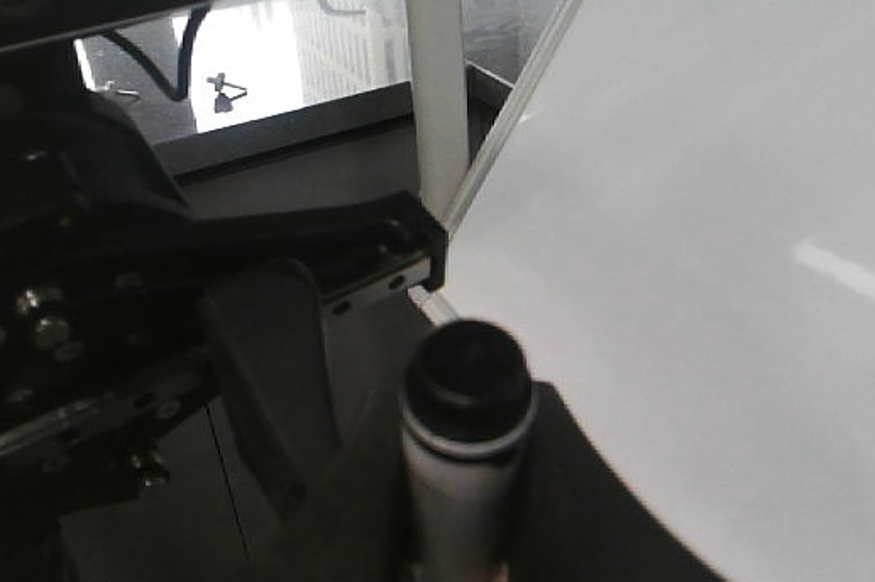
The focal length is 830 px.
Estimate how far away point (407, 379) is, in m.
0.09
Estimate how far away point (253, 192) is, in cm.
87.4
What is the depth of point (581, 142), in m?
0.52
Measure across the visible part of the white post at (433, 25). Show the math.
Actual span ≈ 3.5 cm
Edge pixels: (408, 27), (460, 24)
Apparent span = sqrt((460 - 408)^2 + (27 - 24)^2) = 52 px
